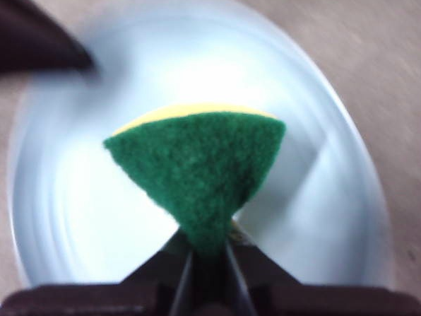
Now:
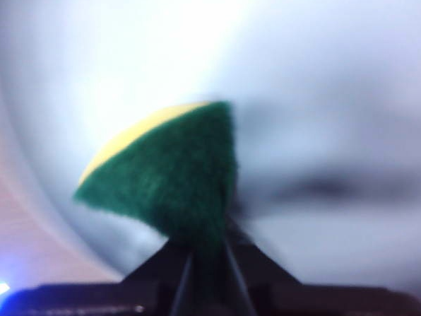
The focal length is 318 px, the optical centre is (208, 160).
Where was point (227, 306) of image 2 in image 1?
on the gripper
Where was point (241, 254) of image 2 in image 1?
on the gripper
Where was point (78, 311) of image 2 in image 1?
on the gripper
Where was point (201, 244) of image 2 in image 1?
on the gripper
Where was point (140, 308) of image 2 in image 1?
on the gripper
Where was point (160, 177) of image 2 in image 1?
moved
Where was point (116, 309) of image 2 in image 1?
on the gripper
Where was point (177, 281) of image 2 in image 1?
on the gripper
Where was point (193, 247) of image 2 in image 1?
on the gripper
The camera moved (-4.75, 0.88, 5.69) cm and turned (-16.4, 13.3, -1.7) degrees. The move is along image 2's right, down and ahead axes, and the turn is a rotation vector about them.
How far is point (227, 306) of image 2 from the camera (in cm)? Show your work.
In image 1: it moves with the camera, so can't triangulate
Depth ≈ 9.6 cm
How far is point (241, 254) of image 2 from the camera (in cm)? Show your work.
In image 1: it moves with the camera, so can't triangulate
Depth ≈ 9.6 cm
